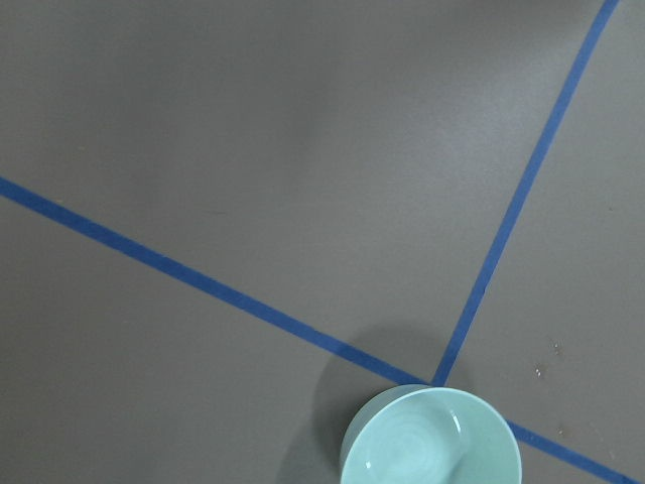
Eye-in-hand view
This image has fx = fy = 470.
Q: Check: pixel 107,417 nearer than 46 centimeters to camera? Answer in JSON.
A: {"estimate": true}
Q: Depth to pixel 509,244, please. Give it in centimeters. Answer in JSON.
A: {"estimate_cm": 34.0}
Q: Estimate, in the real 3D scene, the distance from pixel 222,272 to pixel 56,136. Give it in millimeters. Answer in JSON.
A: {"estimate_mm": 129}
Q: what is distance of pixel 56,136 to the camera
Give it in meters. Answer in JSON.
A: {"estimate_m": 0.283}
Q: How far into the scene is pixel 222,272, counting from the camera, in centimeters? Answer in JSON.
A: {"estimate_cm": 30.3}
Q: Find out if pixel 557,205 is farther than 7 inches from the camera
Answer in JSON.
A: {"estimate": true}
